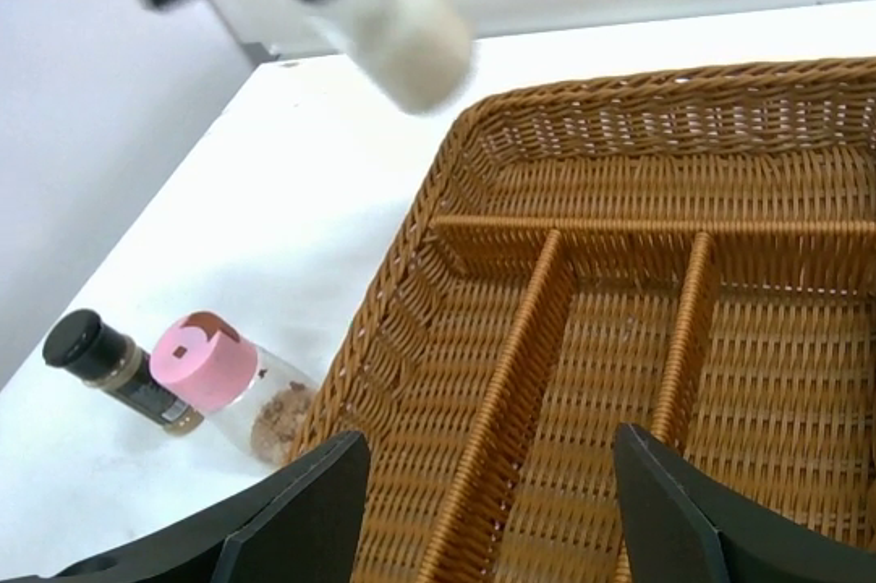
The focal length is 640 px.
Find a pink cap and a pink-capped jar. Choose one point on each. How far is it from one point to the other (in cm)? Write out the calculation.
Pink cap: at (201, 360), depth ~ 33.7 cm
Pink-capped jar: at (246, 392), depth ~ 35.9 cm
Gap across the image ~ 2.4 cm
Depth gap = 35.9 - 33.7 = 2.2 cm
Distance = sqrt(gap across the image**2 + depth gap**2) = sqrt(2.4**2 + 2.2**2) = 3.3 cm
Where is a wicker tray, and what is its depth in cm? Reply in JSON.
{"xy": [690, 255], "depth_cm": 35.1}
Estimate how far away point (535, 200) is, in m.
0.456
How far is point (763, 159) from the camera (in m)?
0.406
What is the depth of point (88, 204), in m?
0.682
